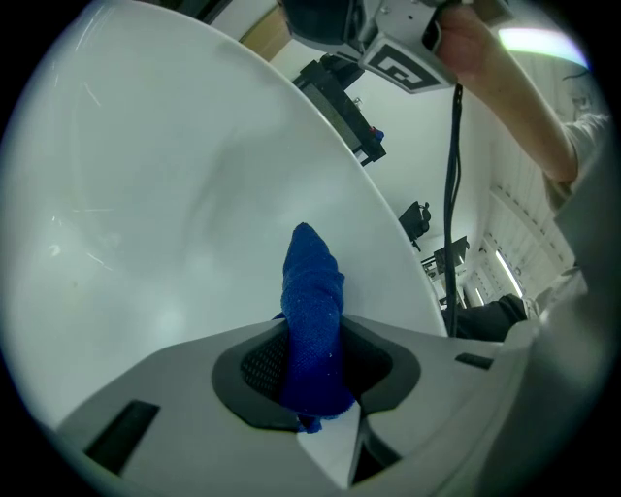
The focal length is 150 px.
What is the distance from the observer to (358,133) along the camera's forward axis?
97.0 cm

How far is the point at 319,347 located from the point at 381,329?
3.9 centimetres

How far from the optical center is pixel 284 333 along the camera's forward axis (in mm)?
84

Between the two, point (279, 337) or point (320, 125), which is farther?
point (320, 125)

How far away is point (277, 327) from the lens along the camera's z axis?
0.085m

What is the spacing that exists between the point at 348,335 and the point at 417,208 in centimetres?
231.0

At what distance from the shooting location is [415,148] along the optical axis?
1.365 metres

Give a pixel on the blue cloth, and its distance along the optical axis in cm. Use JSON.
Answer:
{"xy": [313, 319], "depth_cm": 8.6}

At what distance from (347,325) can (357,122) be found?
136.1cm

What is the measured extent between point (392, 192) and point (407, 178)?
11.32 inches

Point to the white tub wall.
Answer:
[146,195]

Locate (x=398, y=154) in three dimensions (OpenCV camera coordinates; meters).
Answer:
(1.073, -1.156, 1.462)

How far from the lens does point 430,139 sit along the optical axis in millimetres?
1247

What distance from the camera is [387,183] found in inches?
69.64

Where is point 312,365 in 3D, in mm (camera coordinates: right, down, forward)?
(1, 69, 73)

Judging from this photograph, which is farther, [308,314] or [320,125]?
[320,125]

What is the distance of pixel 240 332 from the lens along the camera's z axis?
0.242 feet

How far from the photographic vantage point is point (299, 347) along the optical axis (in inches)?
3.13
